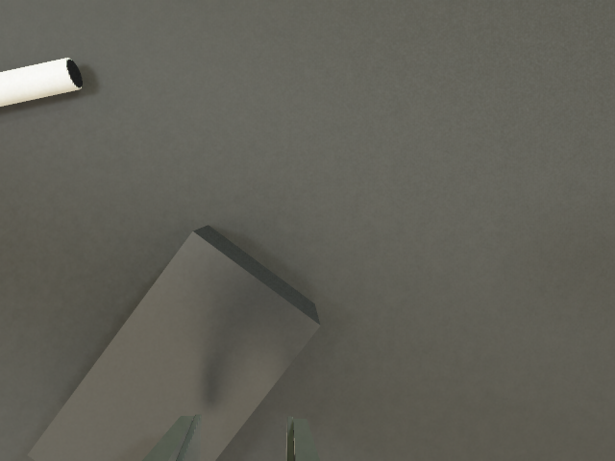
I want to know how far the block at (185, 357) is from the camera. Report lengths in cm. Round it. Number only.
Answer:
13
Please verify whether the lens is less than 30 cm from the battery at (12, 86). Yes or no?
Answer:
Yes.
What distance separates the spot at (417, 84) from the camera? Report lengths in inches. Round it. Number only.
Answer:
6
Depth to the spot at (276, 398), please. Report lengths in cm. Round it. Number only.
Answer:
16
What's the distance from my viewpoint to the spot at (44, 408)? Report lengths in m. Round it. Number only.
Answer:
0.16
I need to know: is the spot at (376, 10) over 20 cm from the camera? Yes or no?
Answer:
No.
